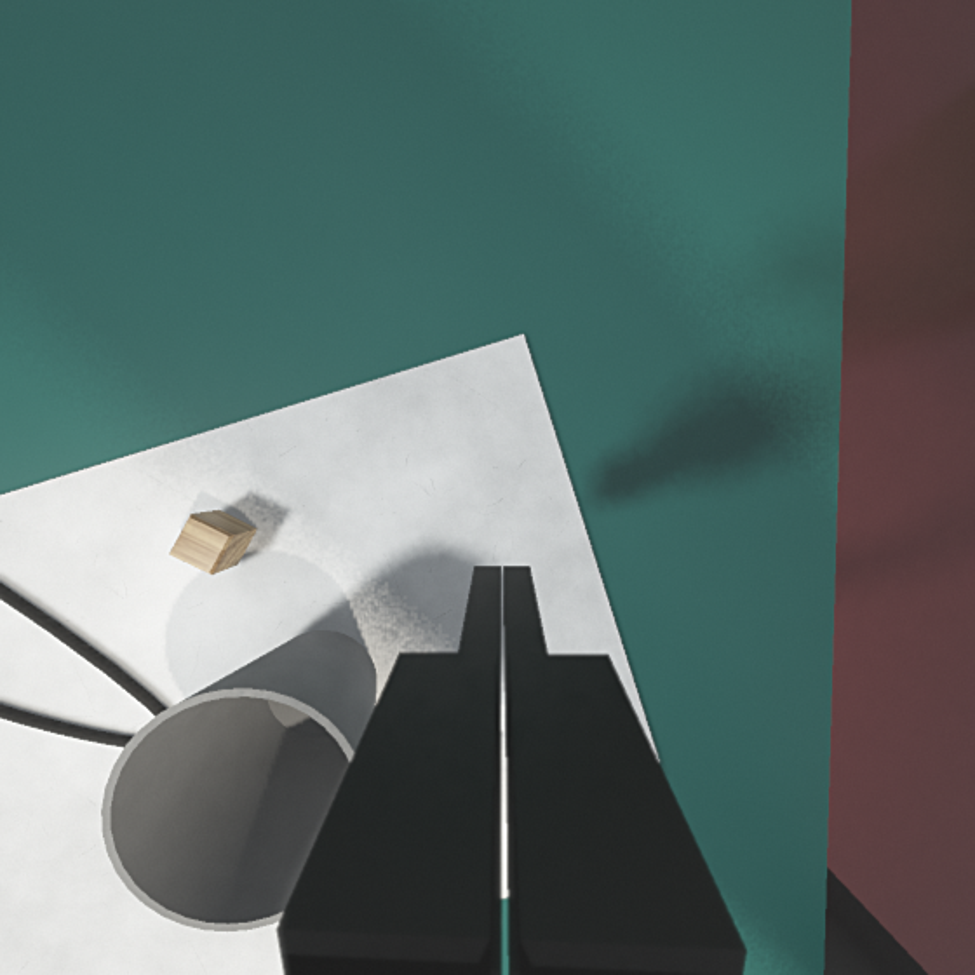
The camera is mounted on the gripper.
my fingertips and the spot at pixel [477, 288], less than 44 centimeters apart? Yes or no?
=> Yes
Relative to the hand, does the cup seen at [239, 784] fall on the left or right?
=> Left, that's it.
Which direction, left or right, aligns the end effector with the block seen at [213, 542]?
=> Left for the block seen at [213, 542].
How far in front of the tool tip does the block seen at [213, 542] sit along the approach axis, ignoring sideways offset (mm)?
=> 39 millimeters ahead.
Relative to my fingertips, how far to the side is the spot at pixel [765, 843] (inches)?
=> Around 7.1 inches right.
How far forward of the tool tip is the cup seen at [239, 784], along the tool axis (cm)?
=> 1.1 centimeters forward.
